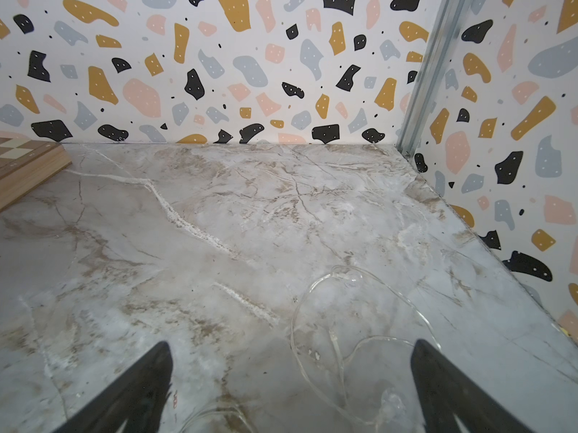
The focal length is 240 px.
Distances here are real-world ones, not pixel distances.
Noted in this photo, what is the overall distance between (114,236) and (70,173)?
0.532 ft

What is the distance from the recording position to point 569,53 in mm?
249

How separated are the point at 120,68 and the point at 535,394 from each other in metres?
0.603

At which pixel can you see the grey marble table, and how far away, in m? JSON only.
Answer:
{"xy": [214, 224], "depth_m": 0.282}

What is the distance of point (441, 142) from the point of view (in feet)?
1.397

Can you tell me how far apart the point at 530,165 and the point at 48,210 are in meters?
0.572

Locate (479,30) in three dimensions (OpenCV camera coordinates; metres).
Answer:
(0.278, -0.253, 0.347)

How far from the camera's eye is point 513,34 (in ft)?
0.993

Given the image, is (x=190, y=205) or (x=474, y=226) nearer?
(x=190, y=205)

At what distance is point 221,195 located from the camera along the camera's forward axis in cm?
32.4

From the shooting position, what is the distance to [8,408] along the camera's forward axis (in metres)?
0.153

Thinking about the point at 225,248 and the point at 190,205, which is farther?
the point at 190,205

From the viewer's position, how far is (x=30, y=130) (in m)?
0.432

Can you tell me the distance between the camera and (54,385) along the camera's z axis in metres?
0.162

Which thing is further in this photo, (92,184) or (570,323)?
(92,184)

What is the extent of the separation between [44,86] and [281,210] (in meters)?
0.440

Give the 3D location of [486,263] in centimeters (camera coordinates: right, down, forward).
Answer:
(21.0, 4.7, 25.6)

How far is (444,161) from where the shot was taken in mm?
423
